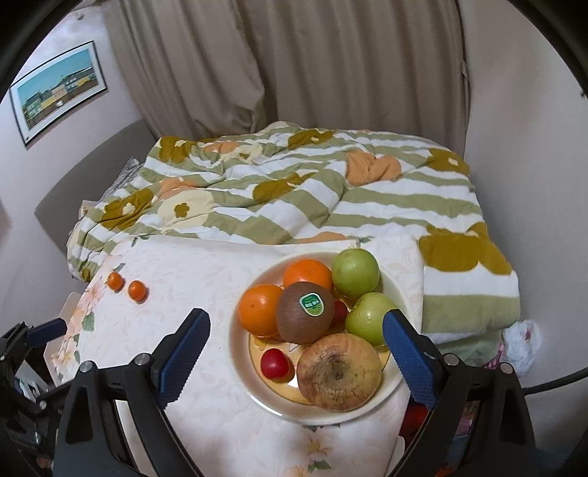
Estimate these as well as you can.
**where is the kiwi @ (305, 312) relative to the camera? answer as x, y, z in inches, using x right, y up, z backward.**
(0.3, -2.0, -7.2)

